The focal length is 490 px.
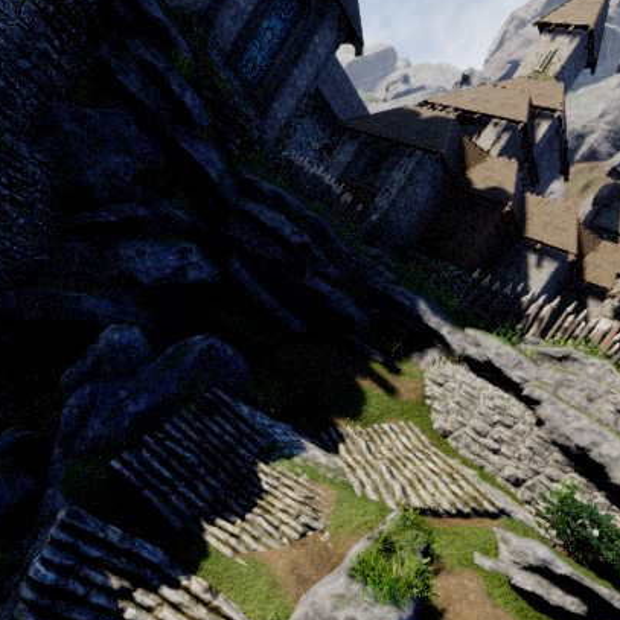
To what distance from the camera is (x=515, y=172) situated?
1074 inches

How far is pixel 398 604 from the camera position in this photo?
25.6ft

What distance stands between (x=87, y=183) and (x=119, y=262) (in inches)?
103

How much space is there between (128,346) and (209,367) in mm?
2424

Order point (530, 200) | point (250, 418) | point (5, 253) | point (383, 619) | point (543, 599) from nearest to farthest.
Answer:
point (383, 619), point (543, 599), point (250, 418), point (5, 253), point (530, 200)

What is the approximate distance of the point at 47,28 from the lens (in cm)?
1454

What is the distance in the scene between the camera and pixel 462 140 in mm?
28513

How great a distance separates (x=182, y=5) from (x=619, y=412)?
19966 millimetres

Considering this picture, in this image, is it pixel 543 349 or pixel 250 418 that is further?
pixel 543 349

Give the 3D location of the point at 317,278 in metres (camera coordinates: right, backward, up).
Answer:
(0.22, -18.13, 1.06)

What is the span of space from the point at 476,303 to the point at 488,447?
682 centimetres

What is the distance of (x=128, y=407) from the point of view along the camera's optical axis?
11.8m

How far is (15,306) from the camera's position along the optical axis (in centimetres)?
1544

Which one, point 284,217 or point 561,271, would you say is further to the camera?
point 561,271

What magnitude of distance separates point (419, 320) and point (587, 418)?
6.39 m

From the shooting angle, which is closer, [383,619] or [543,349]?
[383,619]

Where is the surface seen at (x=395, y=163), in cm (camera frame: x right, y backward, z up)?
(425, -2635, 727)

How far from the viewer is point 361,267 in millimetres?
20058

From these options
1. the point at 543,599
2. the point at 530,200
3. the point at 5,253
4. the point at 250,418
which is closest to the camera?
the point at 543,599

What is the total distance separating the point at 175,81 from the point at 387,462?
13.6m

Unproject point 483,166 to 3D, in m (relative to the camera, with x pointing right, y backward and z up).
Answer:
(9.29, -28.19, 7.52)

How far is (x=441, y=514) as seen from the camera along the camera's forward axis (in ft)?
38.1

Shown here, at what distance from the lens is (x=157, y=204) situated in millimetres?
17049
